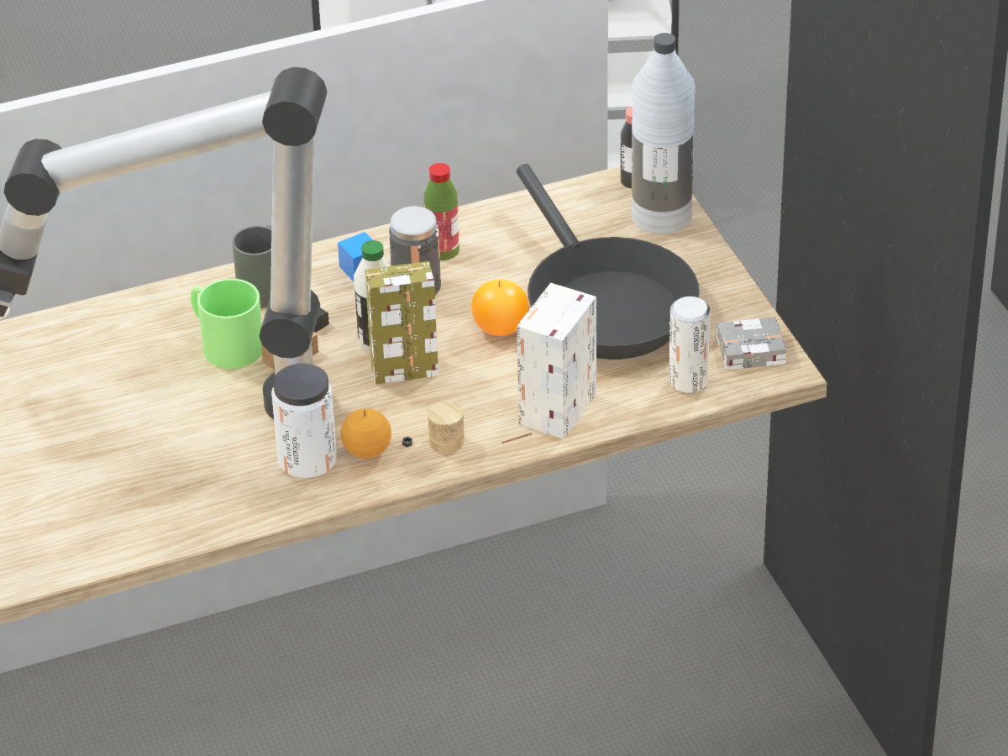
the depth at the box at [751, 343]? Around 4.18 m.
Report the depth value at the pan at [616, 280]. Around 4.32 m.
For this image, determine the depth of the bottle at [663, 141]. Around 4.30 m.
how far away is the can at [689, 344] from the camera in this shot Around 4.08 m.
